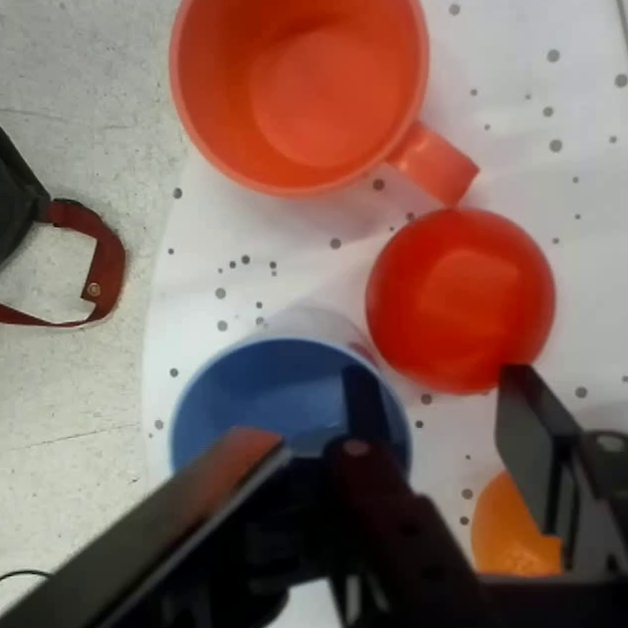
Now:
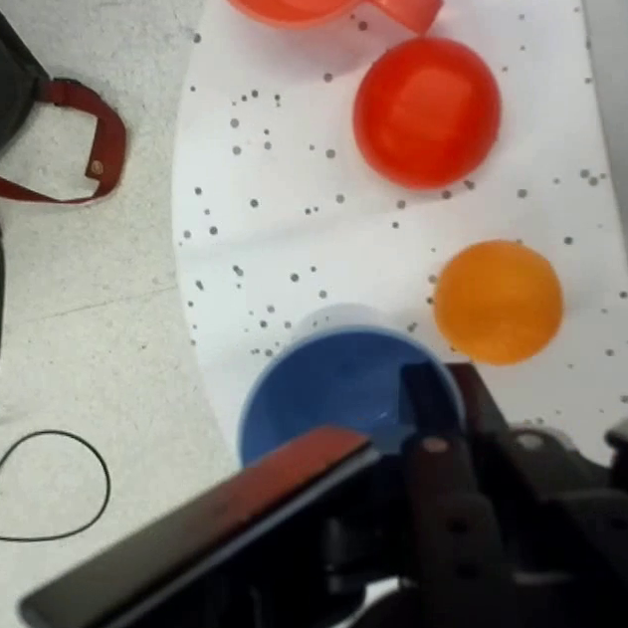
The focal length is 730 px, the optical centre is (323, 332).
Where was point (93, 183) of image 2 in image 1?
[88, 305]
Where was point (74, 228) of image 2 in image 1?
[66, 351]
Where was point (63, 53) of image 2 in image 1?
[65, 174]
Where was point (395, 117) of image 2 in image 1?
[421, 308]
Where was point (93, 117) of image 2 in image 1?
[92, 239]
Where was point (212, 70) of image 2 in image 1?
[194, 231]
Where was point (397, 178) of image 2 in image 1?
[423, 379]
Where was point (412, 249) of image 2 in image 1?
[440, 455]
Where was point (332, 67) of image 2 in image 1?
[341, 232]
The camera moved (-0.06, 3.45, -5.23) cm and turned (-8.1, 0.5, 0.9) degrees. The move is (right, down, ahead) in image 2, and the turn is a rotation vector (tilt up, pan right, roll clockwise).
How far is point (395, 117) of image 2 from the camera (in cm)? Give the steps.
In image 1: (421, 308)
Lens distortion: small
Corrected for the turn = (421, 308) rotated by (8.1, -0.5, -0.9) degrees = (415, 202)
Shift in y = 202 - 117 = 85 px
Pixels from centre = 202 - 332 = -130 px
Depth = (focal length * move down - pixels from centre * move ahead) / shift = (730 * 3.45 - (-130) * (-5.23)) / 85 = (2518.5 - 679.9) / 85 = 1838.6 / 85 = 21.6 cm
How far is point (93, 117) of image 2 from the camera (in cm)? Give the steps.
In image 1: (92, 239)
Lens distortion: small
Corrected for the turn = (92, 239) rotated by (8.1, -0.5, -0.9) degrees = (76, 135)
Shift in y = 135 - 117 = 18 px
Pixels from centre = 135 - 332 = -197 px
Depth = (focal length * move down - pixels from centre * move ahead) / shift = (730 * 3.45 - (-197) * (-5.23)) / 18 = (2518.5 - 1030.31) / 18 = 1488.19 / 18 = 82.7 cm
